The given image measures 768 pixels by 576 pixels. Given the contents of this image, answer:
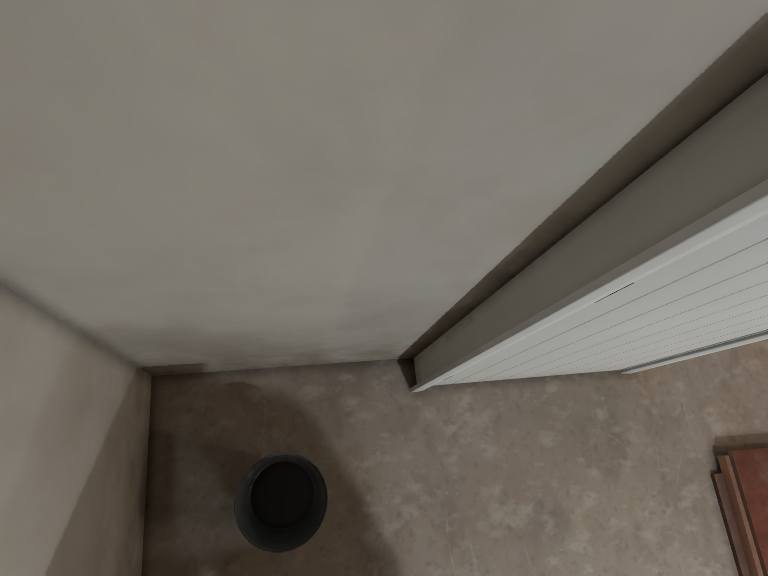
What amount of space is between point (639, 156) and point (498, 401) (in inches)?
50.69

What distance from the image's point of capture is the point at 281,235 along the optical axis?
26.56 inches

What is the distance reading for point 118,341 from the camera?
43.55 inches

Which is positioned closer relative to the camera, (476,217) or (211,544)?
(476,217)

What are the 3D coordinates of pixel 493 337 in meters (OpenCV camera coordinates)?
(0.244, 0.110, 1.059)

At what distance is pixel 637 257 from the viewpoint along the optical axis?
1.926ft

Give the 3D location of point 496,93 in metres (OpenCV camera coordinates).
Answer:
(0.105, -0.181, 0.442)

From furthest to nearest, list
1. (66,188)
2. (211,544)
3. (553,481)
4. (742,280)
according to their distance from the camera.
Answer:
1. (553,481)
2. (211,544)
3. (742,280)
4. (66,188)

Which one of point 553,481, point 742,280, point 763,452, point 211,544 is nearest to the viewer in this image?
point 742,280

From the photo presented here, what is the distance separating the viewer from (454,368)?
4.064ft

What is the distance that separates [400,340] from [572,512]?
89.0 cm

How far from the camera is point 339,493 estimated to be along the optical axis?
152.1 centimetres

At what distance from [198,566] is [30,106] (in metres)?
1.401

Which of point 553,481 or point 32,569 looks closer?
point 32,569

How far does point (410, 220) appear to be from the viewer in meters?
0.673

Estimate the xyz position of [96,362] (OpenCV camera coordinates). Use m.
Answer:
(-0.657, 0.170, 1.086)

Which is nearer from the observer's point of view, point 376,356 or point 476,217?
point 476,217

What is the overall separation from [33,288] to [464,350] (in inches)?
36.11

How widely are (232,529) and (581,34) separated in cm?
153.2

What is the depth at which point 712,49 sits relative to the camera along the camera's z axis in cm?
41.8

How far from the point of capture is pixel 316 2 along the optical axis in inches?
13.16

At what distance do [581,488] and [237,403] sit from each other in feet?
4.023

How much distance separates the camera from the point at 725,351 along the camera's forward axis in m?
1.982
